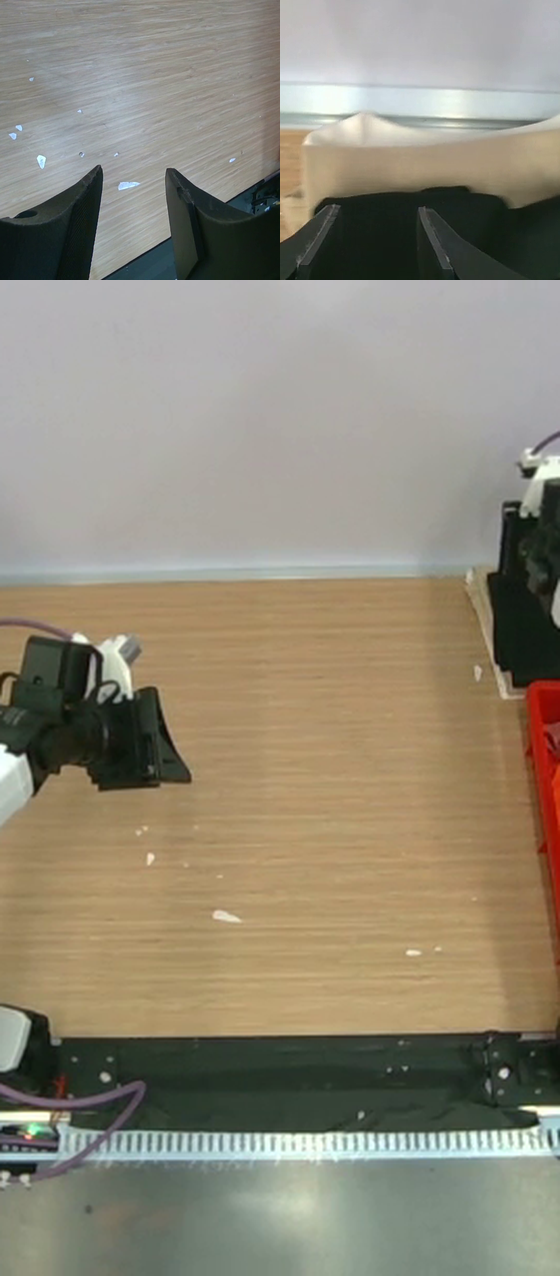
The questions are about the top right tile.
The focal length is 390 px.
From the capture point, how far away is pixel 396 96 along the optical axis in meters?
0.282

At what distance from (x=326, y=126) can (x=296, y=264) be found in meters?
0.164

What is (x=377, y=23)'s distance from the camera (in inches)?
7.91

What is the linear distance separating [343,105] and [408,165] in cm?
8.6

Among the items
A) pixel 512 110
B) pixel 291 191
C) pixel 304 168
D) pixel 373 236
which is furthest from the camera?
pixel 512 110

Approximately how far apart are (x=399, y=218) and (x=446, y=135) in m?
0.095

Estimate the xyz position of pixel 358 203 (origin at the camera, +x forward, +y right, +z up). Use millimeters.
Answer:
(189, -31, -32)

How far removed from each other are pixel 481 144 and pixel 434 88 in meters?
0.075

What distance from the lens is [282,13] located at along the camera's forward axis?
0.189 m

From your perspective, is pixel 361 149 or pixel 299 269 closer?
pixel 299 269

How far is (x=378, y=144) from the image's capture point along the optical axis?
0.823 feet

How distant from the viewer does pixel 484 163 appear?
8.68 inches

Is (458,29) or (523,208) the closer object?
(523,208)

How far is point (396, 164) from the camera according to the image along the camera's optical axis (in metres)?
0.212

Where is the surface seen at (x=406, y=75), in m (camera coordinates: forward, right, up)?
(0.263, -0.010, 0.042)

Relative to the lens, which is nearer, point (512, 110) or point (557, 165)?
point (557, 165)

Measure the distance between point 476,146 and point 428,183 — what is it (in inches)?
1.48

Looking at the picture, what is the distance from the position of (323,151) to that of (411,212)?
5.9 cm

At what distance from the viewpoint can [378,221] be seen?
18.5 cm

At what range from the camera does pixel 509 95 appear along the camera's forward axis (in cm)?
29.3

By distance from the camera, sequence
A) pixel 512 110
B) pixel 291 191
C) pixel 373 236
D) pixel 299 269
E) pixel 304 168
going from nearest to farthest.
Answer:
pixel 299 269 < pixel 373 236 < pixel 304 168 < pixel 291 191 < pixel 512 110

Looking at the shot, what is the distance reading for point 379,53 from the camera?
0.233m

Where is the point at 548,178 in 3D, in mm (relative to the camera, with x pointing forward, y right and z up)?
(222, 71, -22)
